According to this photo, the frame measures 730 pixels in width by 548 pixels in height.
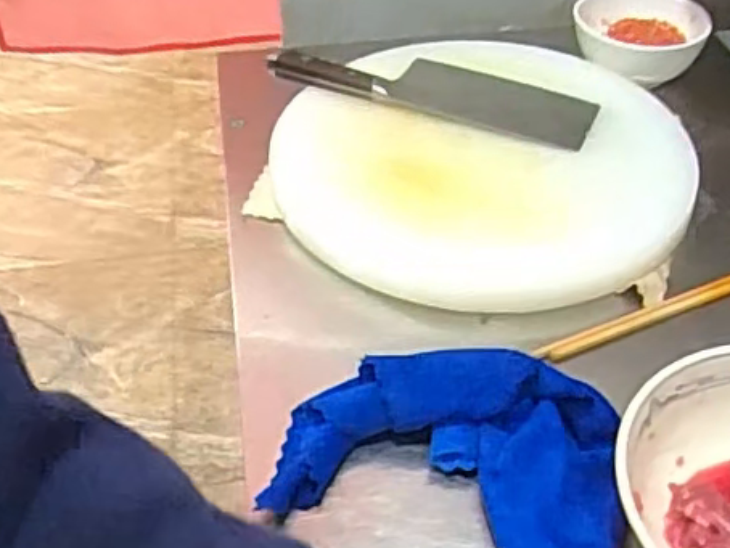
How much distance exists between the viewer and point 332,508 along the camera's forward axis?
0.59 metres

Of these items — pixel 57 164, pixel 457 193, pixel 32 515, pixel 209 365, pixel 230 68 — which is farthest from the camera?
pixel 57 164

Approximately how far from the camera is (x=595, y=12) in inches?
38.51

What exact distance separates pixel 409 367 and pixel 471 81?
0.39 meters

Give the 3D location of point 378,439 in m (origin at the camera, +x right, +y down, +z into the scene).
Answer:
(0.010, 0.109, 0.617)

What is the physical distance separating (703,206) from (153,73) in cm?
212.7

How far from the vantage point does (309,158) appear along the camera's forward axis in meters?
0.86

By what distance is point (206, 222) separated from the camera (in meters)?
2.12

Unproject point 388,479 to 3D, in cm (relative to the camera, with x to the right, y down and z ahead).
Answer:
(1.6, 13.4, 61.1)

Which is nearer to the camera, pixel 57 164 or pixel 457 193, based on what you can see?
pixel 457 193

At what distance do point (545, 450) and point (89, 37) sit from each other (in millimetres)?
870

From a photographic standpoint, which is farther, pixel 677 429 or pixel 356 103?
pixel 356 103

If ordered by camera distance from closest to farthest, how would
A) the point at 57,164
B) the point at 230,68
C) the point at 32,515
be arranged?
the point at 32,515
the point at 230,68
the point at 57,164

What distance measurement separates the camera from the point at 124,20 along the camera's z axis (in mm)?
1180

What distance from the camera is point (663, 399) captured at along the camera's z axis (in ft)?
1.80

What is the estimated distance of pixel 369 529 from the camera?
581mm

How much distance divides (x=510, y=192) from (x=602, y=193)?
0.266 feet

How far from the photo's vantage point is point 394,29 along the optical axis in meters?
1.06

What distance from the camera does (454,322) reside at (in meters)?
0.71

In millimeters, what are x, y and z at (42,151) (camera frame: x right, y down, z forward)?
(-813, -311, 2425)

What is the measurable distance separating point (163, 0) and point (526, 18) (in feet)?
1.49

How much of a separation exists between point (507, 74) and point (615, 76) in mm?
106

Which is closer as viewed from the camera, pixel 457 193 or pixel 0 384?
pixel 0 384
